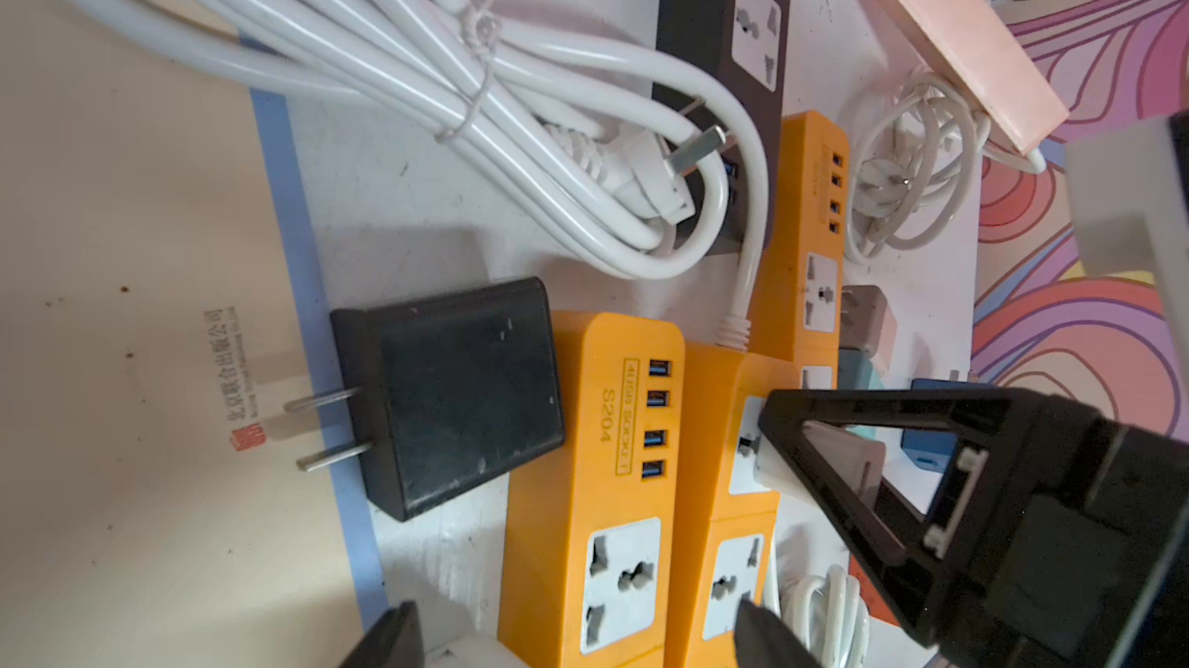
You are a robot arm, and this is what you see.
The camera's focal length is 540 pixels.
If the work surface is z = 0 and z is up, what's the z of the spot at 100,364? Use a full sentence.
The spot at 100,364 is 0.0 in above the work surface.
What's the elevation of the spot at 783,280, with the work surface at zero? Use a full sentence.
The spot at 783,280 is 0.9 in above the work surface.
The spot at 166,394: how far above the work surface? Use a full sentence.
Relative to the work surface, the height of the spot at 166,394 is 0.0 in.
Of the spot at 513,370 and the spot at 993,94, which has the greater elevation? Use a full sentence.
The one that's higher is the spot at 993,94.
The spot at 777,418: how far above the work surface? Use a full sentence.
Measured up from the work surface, the spot at 777,418 is at 1.8 in.
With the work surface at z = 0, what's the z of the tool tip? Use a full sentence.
The tool tip's height over the work surface is 2.8 in.
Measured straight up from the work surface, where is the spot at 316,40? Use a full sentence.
The spot at 316,40 is 1.0 in above the work surface.
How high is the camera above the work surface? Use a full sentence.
The lens's height over the work surface is 5.5 in.
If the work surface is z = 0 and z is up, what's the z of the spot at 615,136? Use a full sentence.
Relative to the work surface, the height of the spot at 615,136 is 1.0 in.
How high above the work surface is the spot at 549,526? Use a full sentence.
Relative to the work surface, the height of the spot at 549,526 is 0.7 in.
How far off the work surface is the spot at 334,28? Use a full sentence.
Relative to the work surface, the height of the spot at 334,28 is 1.0 in.
